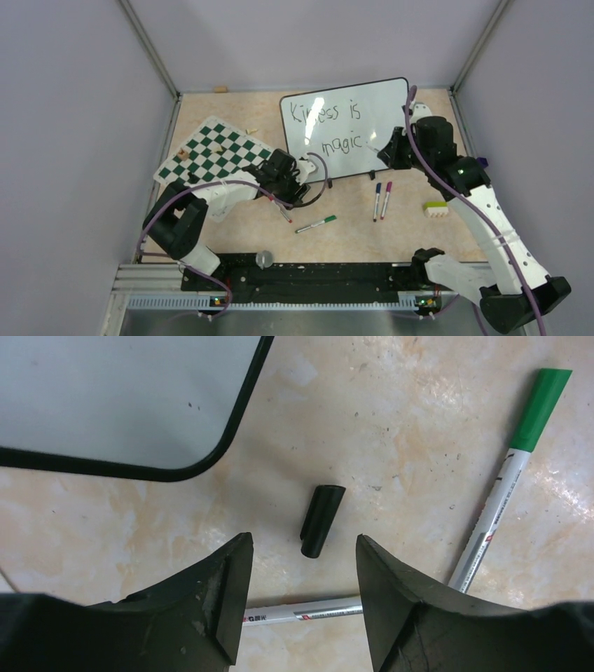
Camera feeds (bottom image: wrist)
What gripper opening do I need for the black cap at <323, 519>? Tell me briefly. About 0.6 inches across.
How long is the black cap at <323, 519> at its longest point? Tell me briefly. Approximately 1.6 inches.
